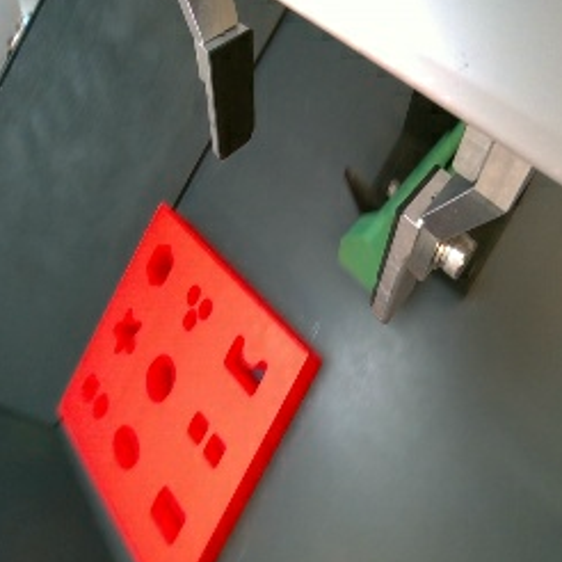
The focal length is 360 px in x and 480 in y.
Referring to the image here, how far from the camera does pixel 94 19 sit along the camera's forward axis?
15.74 inches

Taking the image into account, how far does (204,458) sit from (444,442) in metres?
0.221

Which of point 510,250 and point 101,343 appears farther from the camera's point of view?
point 101,343

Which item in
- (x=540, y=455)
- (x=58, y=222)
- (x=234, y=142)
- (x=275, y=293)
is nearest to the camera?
(x=234, y=142)

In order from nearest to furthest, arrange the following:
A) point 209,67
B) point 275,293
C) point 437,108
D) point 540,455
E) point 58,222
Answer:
1. point 209,67
2. point 540,455
3. point 437,108
4. point 275,293
5. point 58,222

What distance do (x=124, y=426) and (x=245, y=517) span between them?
151mm

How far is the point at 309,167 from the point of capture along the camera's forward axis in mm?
410

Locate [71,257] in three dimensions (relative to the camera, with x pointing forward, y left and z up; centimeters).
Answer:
(44.9, 26.5, 2.3)

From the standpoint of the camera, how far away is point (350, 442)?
1.125 feet

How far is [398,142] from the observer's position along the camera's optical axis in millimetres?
368

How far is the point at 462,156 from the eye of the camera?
9.4 centimetres

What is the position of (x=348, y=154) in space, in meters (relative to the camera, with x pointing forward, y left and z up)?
(0.395, -0.074, 0.105)

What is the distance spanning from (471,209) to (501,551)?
0.291 m

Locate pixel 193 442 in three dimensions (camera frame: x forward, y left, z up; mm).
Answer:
(352, 87, -119)

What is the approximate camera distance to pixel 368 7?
0.076 meters

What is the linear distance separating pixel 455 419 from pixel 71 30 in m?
0.499

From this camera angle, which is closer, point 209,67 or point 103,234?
point 209,67

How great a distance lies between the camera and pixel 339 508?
33.7 cm

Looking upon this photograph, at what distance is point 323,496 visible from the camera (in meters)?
0.344

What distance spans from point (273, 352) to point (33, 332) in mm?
335

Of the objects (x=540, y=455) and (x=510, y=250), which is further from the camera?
(x=510, y=250)

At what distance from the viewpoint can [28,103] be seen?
0.401 meters

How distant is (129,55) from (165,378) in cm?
28.6
